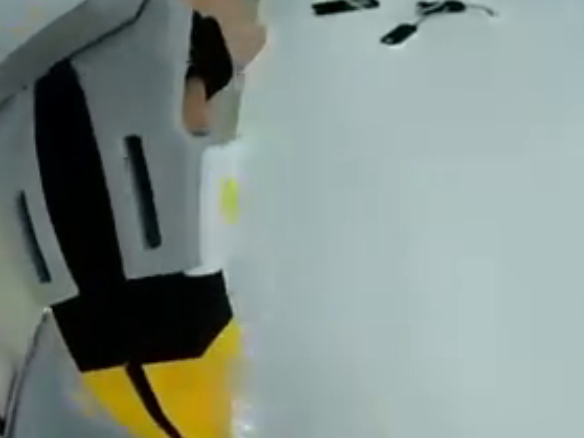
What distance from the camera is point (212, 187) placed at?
0.096 m

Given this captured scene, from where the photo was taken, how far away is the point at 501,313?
40.6 cm

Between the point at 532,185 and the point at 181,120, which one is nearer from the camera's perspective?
the point at 181,120

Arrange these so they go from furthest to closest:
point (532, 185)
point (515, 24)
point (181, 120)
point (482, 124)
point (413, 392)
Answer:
1. point (515, 24)
2. point (482, 124)
3. point (532, 185)
4. point (413, 392)
5. point (181, 120)

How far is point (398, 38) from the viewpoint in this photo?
0.851m

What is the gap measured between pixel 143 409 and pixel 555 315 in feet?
1.390

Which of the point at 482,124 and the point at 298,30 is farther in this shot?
the point at 298,30

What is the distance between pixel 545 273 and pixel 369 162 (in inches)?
10.80

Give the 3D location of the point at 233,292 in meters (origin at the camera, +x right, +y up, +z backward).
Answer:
(-0.065, -0.078, -0.473)

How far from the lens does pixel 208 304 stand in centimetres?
10.3

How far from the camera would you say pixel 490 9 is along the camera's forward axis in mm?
980

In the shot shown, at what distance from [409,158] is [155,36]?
53.7 cm

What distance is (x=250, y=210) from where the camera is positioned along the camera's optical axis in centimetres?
55.4

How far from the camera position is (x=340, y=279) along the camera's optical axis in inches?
18.28

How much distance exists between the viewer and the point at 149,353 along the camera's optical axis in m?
0.108

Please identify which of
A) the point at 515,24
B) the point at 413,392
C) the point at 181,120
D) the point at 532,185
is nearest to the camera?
the point at 181,120

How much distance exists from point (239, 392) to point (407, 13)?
93.2 cm

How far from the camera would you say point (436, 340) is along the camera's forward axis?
0.398 meters

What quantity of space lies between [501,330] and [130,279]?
39.1cm

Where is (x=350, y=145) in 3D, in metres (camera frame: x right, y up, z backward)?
(0.081, 0.104, -0.619)

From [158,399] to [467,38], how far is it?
3.119ft

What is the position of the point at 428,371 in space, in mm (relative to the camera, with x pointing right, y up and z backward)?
(123, -143, -378)
